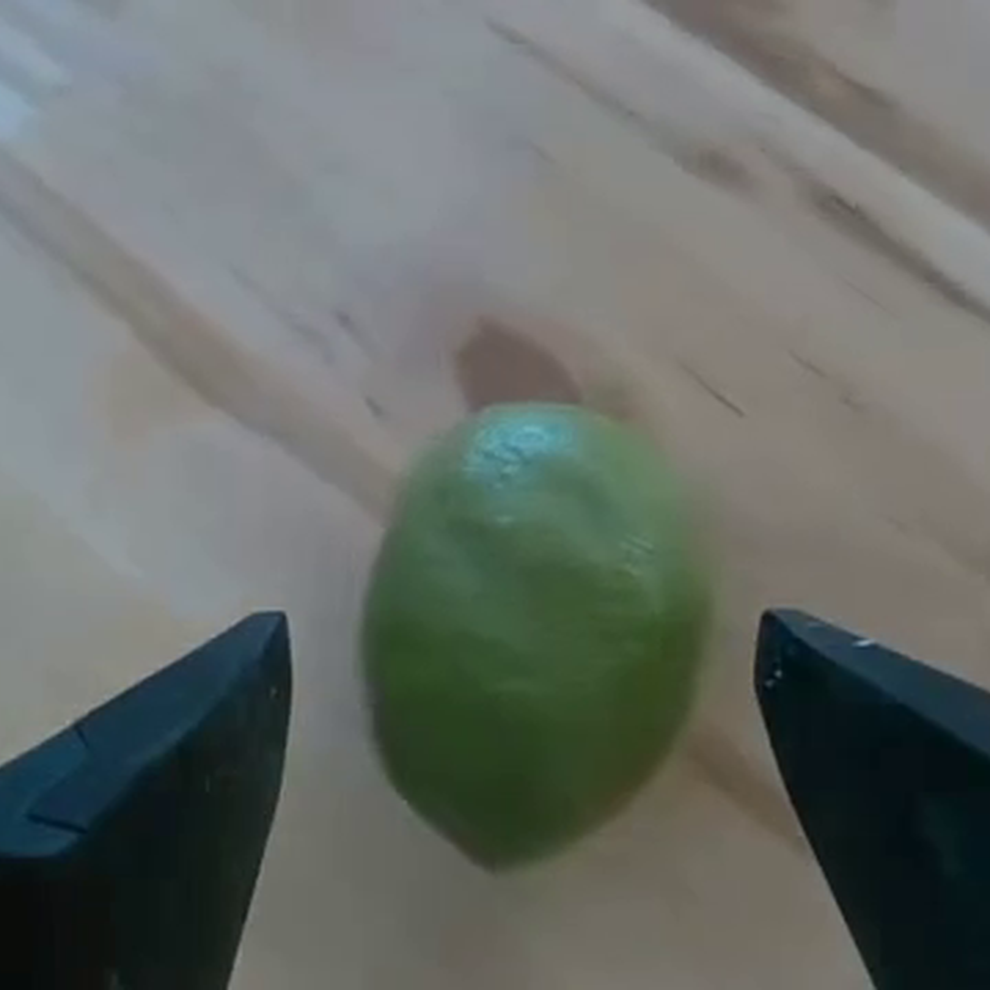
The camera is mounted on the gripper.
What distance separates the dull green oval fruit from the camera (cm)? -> The dull green oval fruit sits 11.3 centimeters from the camera.
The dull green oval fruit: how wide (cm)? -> To grasp the dull green oval fruit, the gripper must open about 4.5 centimeters.
